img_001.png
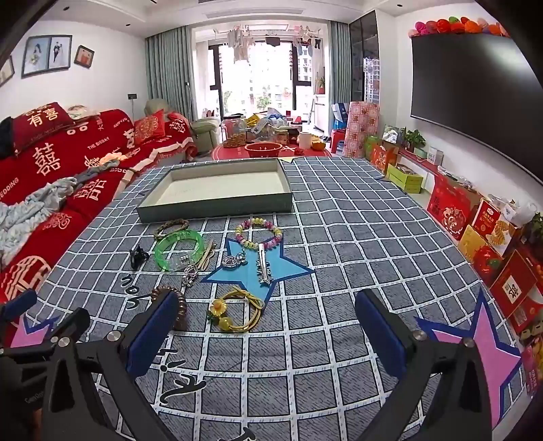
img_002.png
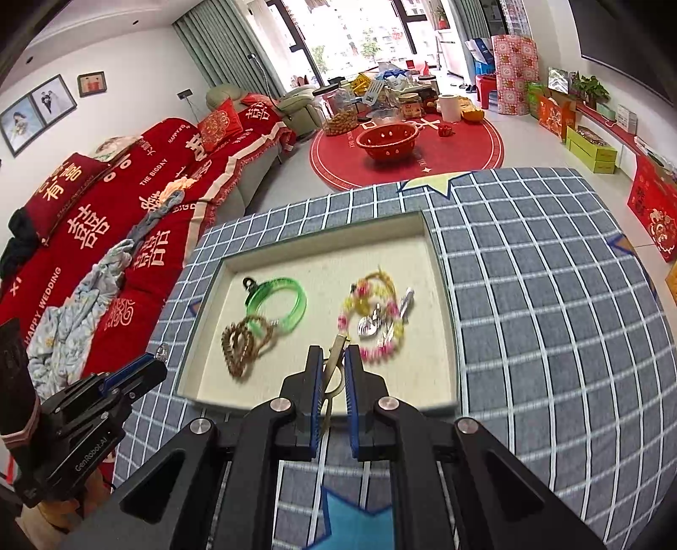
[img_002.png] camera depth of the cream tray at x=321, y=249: 13.2 inches.
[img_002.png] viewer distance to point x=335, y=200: 16.6 inches.
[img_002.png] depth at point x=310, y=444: 2.6 inches.
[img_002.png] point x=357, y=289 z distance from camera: 10.2 inches.
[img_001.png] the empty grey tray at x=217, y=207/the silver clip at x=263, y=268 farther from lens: The empty grey tray.
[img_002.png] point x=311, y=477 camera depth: 6.8 inches.
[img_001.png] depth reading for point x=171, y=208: 13.5 inches.
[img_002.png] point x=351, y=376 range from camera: 3.8 inches.
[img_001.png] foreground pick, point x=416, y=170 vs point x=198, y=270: Point x=198, y=270.
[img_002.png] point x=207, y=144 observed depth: 69.8 inches.
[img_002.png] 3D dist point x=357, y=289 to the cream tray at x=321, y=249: 3.9 inches.
